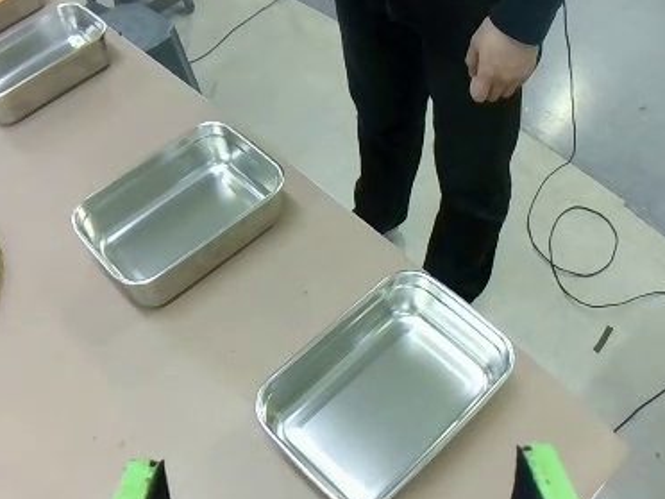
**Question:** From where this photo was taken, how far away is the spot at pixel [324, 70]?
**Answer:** 218.2 cm

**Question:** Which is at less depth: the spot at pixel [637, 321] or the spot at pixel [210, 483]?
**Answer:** the spot at pixel [210, 483]

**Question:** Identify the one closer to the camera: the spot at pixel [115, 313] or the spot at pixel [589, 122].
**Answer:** the spot at pixel [115, 313]

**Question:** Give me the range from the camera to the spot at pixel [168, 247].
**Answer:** 61.7 cm

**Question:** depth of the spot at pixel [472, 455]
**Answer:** 49.3 cm

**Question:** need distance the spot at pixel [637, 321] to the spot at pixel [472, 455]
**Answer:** 124.9 cm

